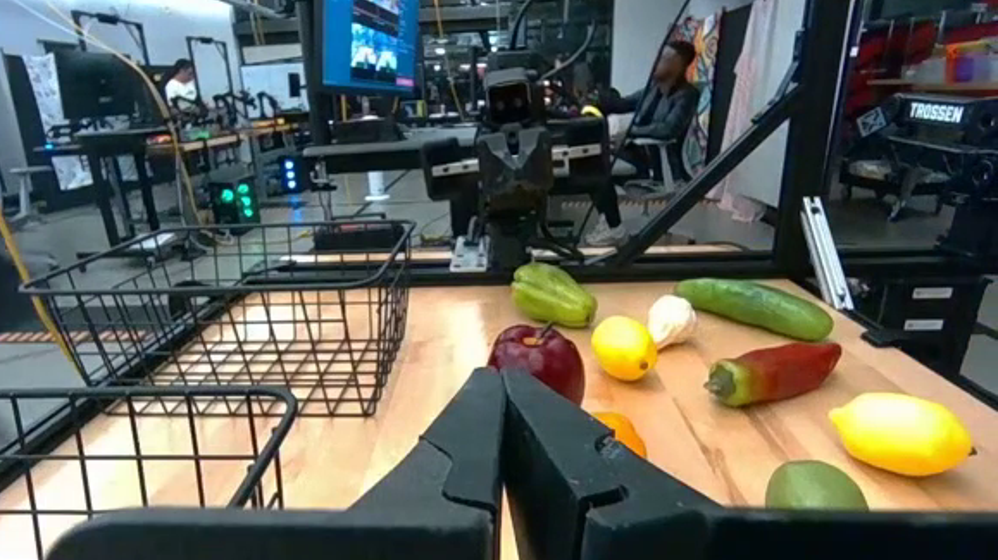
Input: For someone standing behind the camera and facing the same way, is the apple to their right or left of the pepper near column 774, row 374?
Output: left
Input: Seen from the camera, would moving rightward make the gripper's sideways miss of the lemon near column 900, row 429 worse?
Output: no
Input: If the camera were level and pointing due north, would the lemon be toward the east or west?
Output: east
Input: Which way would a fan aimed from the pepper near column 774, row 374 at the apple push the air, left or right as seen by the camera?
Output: left
